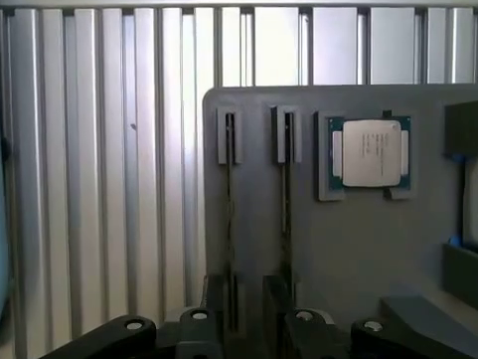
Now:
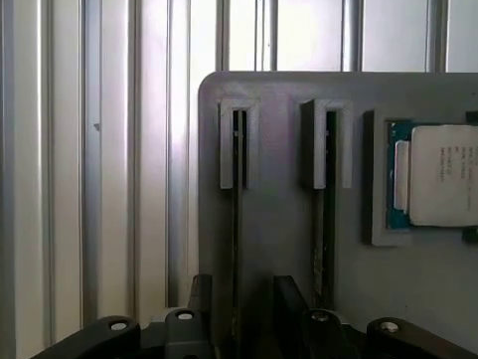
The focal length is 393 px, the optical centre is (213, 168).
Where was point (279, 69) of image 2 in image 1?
[257, 84]
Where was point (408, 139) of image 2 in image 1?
[341, 130]
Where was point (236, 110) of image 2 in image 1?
[227, 114]
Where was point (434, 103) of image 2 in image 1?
[361, 105]
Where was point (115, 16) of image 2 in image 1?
[145, 51]
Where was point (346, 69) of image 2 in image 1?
[302, 83]
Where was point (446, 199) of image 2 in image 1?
[366, 168]
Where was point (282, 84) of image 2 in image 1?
[257, 95]
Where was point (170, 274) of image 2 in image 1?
[186, 226]
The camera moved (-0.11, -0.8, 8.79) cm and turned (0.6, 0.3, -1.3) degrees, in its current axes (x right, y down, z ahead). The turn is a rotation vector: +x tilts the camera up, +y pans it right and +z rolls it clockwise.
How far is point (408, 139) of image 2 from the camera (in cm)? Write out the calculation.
Same point in image 1: (341, 130)
Lens distortion: small
Without the rotation = (341, 130) rotated by (-0.6, -0.3, 1.3) degrees = (339, 137)
Shift in x = 339 − 408 = -69 px
Pixels from centre = 339 − 213 = 126 px
Depth = (focal length × move right − pixels from centre × move ahead) ÷ shift = (393 × (-0.11) − 126 × 8.79) ÷ (-69) = (-43.23 − 1107.54) ÷ (-69) = -1150.77 ÷ (-69) = 16.7 cm
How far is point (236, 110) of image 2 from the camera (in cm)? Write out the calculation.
Same point in image 1: (227, 114)
Lens distortion: small
Without the rotation = (227, 114) rotated by (-0.6, -0.3, 1.3) degrees = (226, 119)
Shift in x = 226 − 236 = -10 px
Pixels from centre = 226 − 213 = 13 px
Depth = (focal length × move right − pixels from centre × move ahead) ÷ shift = (393 × (-0.11) − 13 × 8.79) ÷ (-10) = (-43.23 − 114.27) ÷ (-10) = -157.5 ÷ (-10) = 15.8 cm
